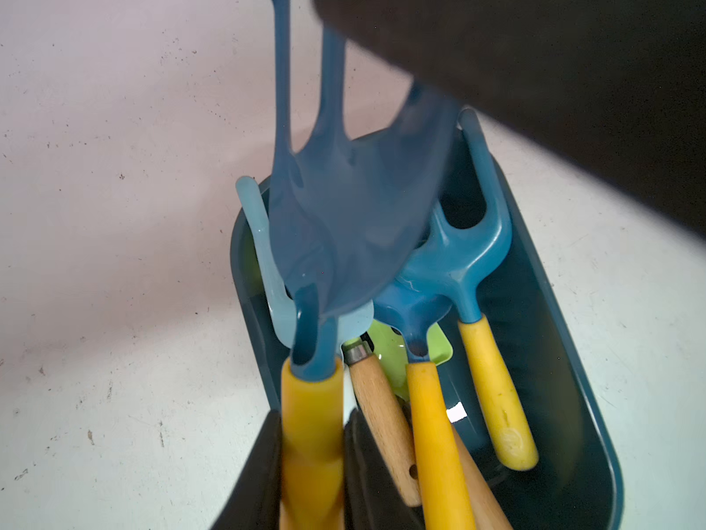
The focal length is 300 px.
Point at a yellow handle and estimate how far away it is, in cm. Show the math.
Location: (508, 425)
Edge pixels: (473, 323), (522, 470)
Span in pixels = √((522 − 473)² + (470 − 323)²) = 155 px
True span ≈ 10.0 cm
Distance = focal length × true span ÷ span in pixels = 300 × 10.0 ÷ 155 = 19.4 cm
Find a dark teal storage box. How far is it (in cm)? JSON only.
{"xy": [569, 494], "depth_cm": 17.6}
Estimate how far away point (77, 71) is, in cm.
25.5
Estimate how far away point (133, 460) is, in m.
0.22
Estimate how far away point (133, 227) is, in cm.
24.0
